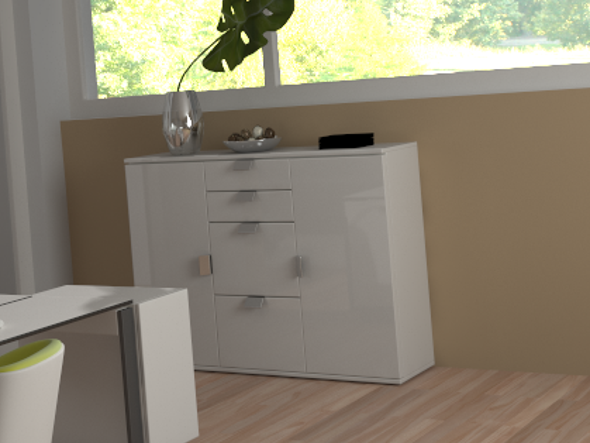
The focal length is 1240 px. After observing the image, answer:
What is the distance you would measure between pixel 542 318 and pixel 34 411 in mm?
3150

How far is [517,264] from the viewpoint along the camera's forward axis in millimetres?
5855

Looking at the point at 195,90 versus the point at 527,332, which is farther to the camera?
the point at 195,90

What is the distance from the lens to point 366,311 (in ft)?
19.3

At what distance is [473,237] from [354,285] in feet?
2.02

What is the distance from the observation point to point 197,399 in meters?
5.90

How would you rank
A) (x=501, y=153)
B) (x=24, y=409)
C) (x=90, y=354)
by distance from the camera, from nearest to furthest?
1. (x=24, y=409)
2. (x=90, y=354)
3. (x=501, y=153)

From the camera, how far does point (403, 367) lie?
231 inches

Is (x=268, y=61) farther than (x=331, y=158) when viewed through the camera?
Yes

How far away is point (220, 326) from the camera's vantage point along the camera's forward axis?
633 centimetres

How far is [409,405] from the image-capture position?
18.1 feet

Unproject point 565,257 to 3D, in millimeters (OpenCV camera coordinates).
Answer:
(1234, 159, 5725)

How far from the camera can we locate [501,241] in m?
5.88

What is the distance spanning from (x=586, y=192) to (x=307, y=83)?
5.19 feet

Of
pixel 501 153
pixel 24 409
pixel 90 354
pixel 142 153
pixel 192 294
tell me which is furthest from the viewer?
pixel 142 153

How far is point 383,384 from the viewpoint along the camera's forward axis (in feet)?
19.4

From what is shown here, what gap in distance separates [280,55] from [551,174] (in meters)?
1.61

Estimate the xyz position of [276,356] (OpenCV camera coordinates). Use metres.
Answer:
(-0.09, 0.65, 6.17)

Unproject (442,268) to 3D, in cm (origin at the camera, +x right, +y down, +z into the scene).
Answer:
(71, 22, 606)

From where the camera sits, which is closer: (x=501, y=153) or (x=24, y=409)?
(x=24, y=409)

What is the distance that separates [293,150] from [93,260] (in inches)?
66.1

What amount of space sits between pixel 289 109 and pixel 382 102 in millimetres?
540

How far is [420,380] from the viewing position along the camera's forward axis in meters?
5.93
